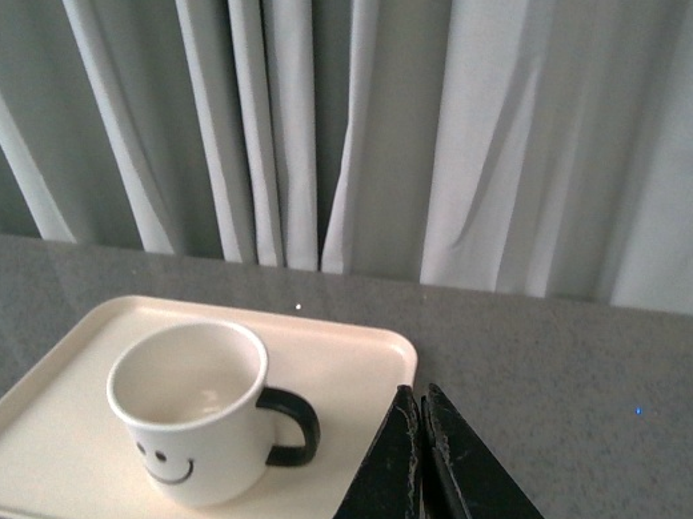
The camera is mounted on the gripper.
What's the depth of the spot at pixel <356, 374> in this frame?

roughly 439 millimeters

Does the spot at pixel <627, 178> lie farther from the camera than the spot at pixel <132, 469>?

yes

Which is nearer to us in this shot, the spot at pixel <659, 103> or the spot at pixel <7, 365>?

the spot at pixel <659, 103>

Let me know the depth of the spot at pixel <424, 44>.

roughly 440 millimeters

